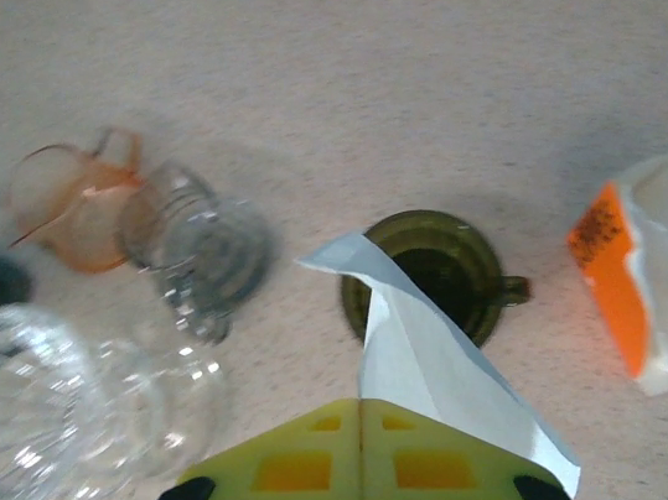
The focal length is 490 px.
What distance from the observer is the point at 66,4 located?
595mm

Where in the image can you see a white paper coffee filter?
[435,357]

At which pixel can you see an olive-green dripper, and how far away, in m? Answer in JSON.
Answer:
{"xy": [483, 245], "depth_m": 0.311}

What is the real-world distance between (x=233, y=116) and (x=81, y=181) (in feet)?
0.549

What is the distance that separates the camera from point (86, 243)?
47.1cm

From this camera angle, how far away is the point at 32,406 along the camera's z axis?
0.925 feet

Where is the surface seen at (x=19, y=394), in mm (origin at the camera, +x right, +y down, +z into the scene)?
(-175, 80, 276)

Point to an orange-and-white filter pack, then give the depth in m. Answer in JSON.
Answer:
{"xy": [657, 270], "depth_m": 0.271}

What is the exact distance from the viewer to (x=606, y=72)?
0.422 metres

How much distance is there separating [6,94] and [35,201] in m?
0.158

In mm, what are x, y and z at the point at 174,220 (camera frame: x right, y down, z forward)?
(-135, -25, 416)

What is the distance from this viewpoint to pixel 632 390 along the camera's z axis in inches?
13.26

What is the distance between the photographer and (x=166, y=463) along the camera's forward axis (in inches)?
15.26

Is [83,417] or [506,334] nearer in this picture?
[83,417]

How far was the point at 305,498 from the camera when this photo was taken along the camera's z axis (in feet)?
0.193

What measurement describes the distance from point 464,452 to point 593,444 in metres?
0.327

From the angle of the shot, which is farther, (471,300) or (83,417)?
(471,300)

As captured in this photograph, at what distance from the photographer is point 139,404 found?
0.408 m

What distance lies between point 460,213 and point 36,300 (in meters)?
0.396
